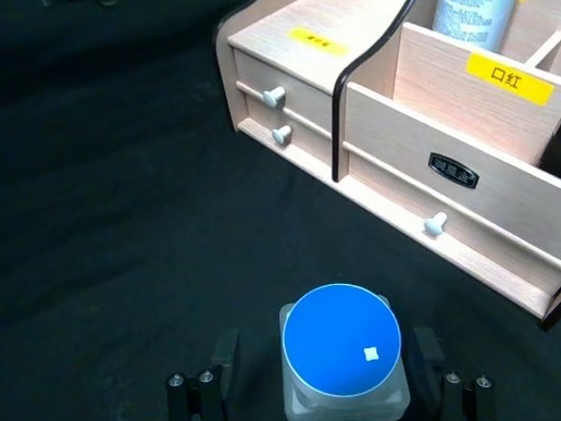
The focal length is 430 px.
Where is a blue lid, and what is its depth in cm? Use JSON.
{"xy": [341, 334], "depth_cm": 19.4}
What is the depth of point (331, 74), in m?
0.279
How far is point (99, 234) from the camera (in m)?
0.308
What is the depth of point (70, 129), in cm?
38.4
